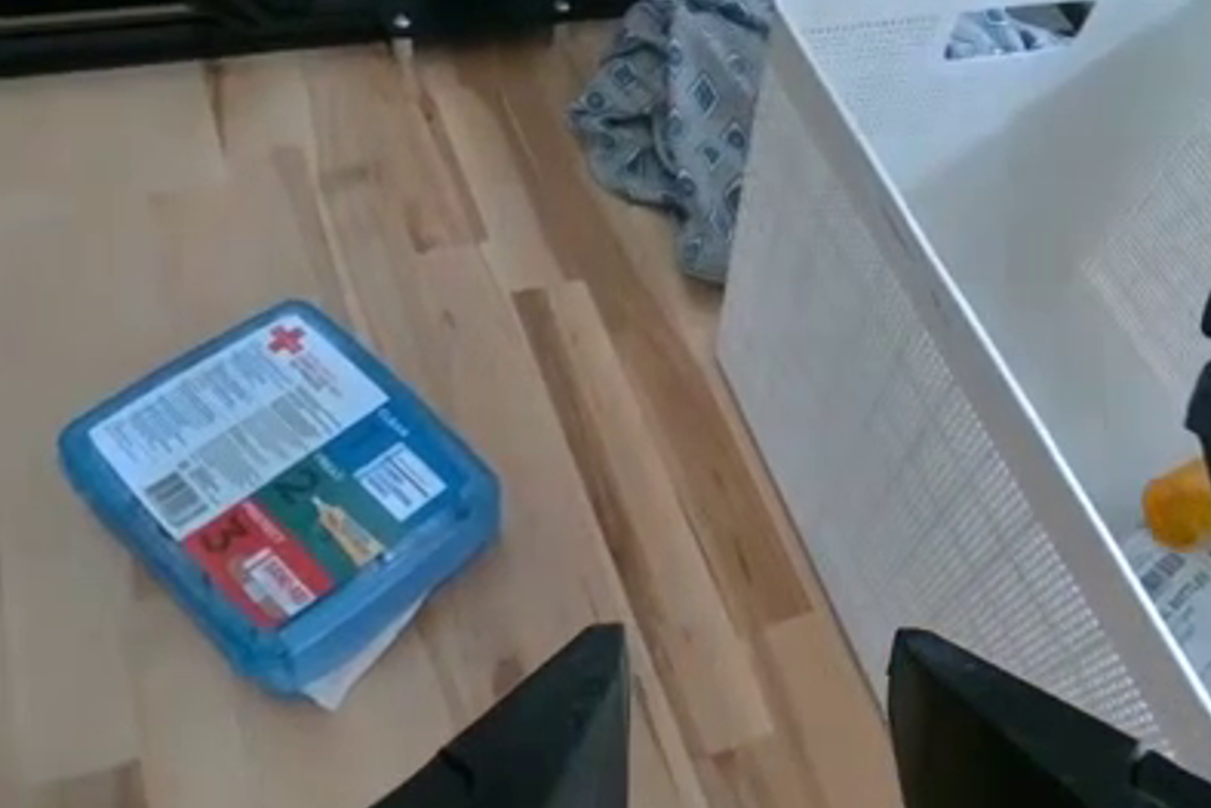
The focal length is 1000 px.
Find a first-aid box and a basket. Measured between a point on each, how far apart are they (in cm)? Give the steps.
First-aid box: at (268, 465), depth ~ 44.1 cm
Basket: at (985, 244), depth ~ 59.6 cm
Difference in the image plane ~ 39.1 cm
Depth difference = 59.6 - 44.1 = 15.5 cm
Distance = sqrt(difference in the image plane**2 + depth difference**2) = sqrt(39.1**2 + 15.5**2) = 42.1 cm
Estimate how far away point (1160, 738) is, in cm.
29.0
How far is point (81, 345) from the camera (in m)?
0.50
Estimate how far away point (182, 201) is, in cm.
55.6
